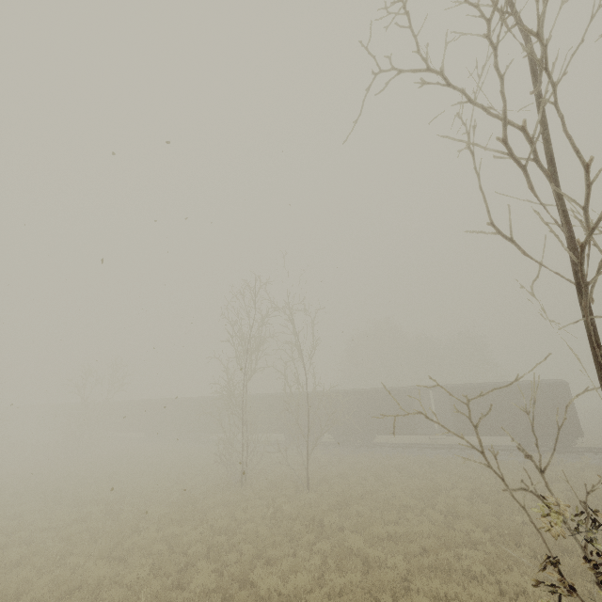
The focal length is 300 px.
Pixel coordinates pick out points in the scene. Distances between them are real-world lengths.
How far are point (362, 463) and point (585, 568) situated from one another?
49.9ft

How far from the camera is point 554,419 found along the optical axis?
21.4 metres

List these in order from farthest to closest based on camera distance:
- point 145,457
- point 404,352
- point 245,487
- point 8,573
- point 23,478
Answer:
point 404,352
point 145,457
point 23,478
point 245,487
point 8,573

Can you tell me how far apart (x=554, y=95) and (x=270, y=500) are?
16.6 meters

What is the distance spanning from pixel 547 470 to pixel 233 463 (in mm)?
18582

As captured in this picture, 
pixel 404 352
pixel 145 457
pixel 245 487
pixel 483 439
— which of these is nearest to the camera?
pixel 245 487

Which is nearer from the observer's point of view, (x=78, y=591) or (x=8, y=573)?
(x=78, y=591)

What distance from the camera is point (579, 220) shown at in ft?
8.45

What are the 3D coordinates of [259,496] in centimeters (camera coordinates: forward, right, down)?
(1616, -225, 1048)

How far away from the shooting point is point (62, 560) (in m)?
10.3

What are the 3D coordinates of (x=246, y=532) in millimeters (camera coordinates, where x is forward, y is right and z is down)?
(10672, -1918, 8221)

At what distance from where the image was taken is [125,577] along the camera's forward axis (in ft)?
28.2

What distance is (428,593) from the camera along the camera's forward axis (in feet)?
24.7

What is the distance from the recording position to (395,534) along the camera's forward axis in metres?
10.7

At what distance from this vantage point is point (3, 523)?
13.0m

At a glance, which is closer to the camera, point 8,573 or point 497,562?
point 497,562

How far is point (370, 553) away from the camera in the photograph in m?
9.20

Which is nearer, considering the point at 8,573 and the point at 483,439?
the point at 8,573

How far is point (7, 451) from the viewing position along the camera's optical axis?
109ft
